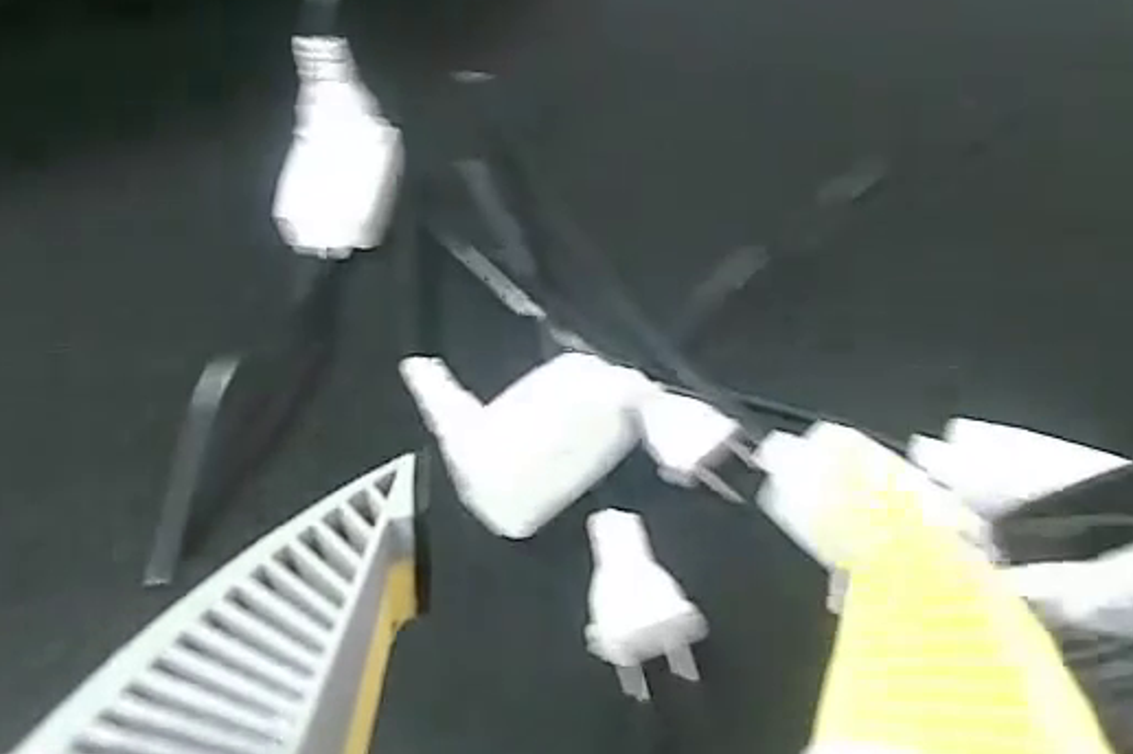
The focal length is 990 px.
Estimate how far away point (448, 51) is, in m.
0.391
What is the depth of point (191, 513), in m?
0.277
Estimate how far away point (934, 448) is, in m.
0.260
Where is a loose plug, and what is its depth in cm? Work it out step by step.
Position in the image: (634, 599)
Edges: (586, 634), (674, 577)
Span in the image = √((674 - 586)² + (634 - 577)²) = 105 px
Real span ≈ 2.6 cm
Distance = focal length · real span / span in the image = 990 · 2.6 / 105 = 24.5 cm
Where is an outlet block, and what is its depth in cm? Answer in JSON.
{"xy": [535, 443], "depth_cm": 25.6}
